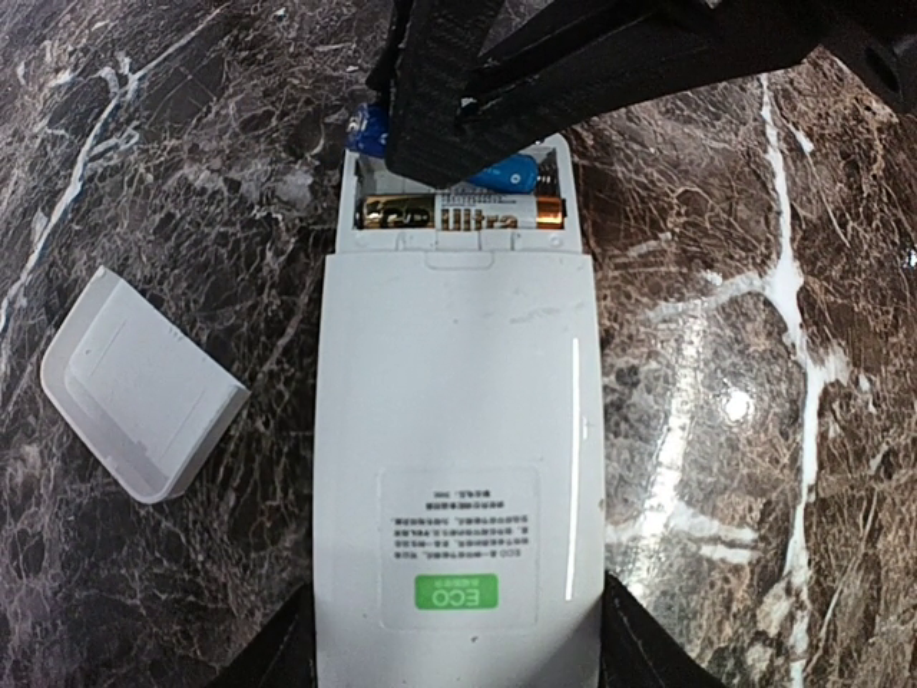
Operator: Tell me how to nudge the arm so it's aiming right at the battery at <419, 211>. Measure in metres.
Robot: left by 0.008 and up by 0.072
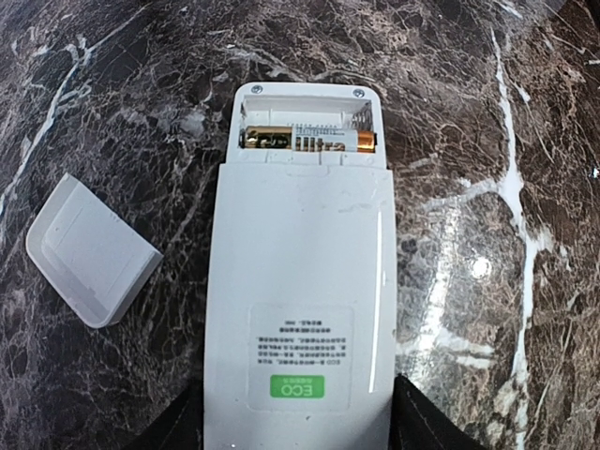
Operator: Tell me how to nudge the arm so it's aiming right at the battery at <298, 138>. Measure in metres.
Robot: left by 0.001 and up by 0.071
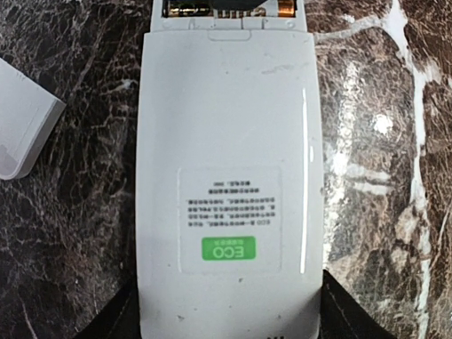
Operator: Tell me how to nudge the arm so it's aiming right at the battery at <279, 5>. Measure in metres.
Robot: right by 0.016 and up by 0.085
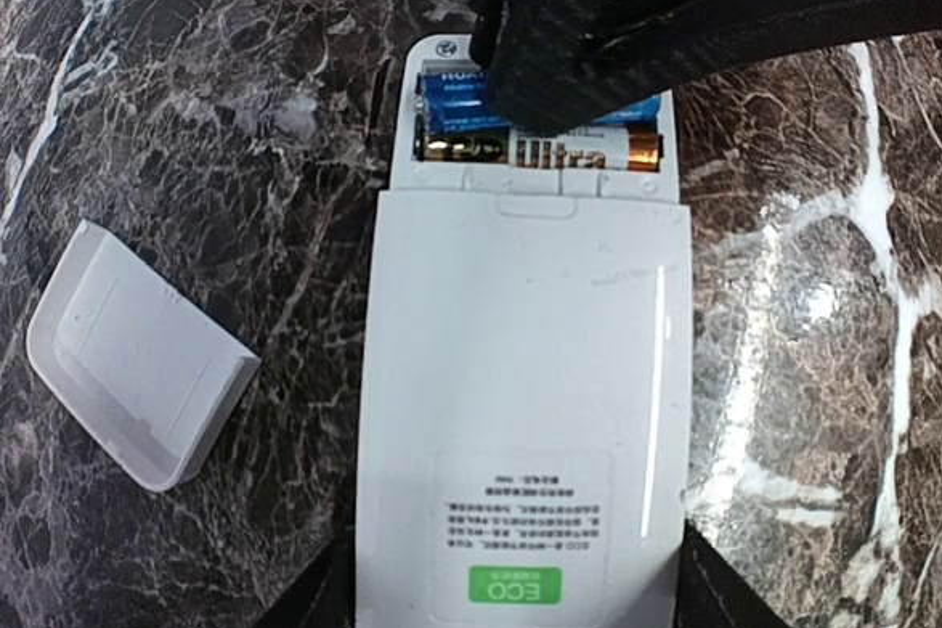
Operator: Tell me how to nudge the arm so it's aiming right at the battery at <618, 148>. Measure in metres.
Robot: right by 0.019 and up by 0.067
